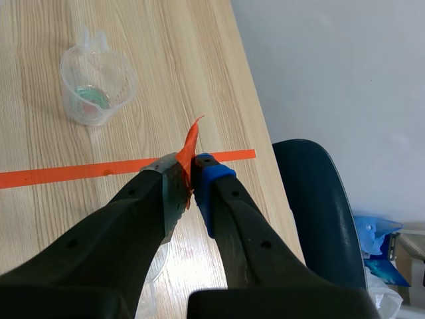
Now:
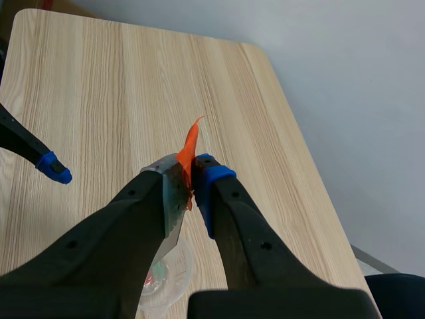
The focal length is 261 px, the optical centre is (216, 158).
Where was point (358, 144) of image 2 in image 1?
[284, 55]
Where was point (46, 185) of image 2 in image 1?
out of view
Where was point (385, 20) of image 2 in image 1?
out of view
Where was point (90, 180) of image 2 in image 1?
[23, 9]
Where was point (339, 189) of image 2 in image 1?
[262, 100]
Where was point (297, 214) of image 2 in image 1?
[225, 87]
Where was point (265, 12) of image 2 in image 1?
out of view
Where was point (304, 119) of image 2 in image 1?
[240, 24]
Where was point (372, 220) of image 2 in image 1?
[285, 131]
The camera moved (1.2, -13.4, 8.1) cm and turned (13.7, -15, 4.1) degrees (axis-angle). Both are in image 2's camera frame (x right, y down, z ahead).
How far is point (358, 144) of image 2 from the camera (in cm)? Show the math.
Match in image 1: (284, 55)
Lens distortion: small
Without the rotation = (284, 55) rotated by (-13.7, 15, -4.1) degrees = (351, 108)
Disparity in y = 108 - 144 = -36 px
Pixels from centre = 108 - 158 = -50 px
Depth = (focal length * move down - pixels from centre * move ahead) / disparity = (261 * (-13.4) - (-50) * 8.1) / (-36) = (-3497.4 - (-405)) / (-36) = -3092.4 / (-36) = 85.9 cm
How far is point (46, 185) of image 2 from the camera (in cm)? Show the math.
Match in image 1: out of view, so can't triangulate
Estimated depth ≈ 37.8 cm
